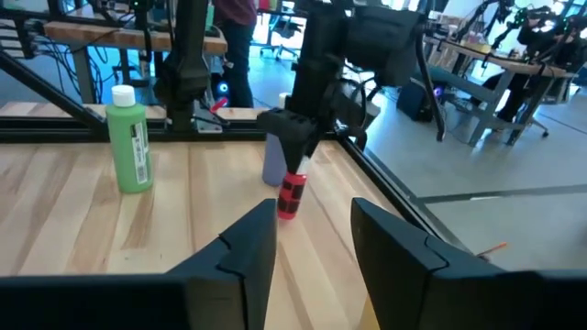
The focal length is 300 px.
**Question:** A robot computes the horizontal offset from the lilac bottle at <273, 163> to the cap at <123, 91> in image pixels, with x increasing rightward. Is that offset negative or positive?
A) negative
B) positive
**Answer:** A

**Question:** If the gripper moved sideways into the cap at <123, 91>, which side of the gripper, right or left, would trail behind the contact, as the camera sees it?
A) left
B) right
**Answer:** B

**Question:** Cutting away the image from the bottom up, is the lilac bottle at <273, 163> gone before the cap at <123, 91>?
A) no
B) yes
**Answer:** B

